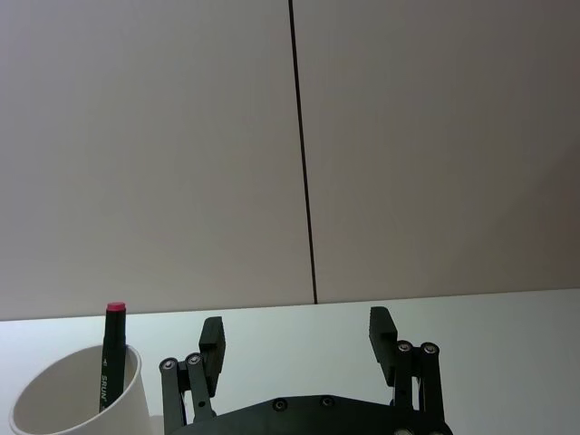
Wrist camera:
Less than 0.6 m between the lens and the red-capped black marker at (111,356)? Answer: Yes
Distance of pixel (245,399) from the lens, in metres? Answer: Somewhere near 0.384 m.
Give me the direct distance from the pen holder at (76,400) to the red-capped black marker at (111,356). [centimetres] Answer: 6.1 cm or so.
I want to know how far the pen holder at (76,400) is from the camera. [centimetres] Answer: 30.5 cm.
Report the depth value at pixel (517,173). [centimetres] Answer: About 42.0 cm.
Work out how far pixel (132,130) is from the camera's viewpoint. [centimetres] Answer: Its depth is about 42.9 cm.
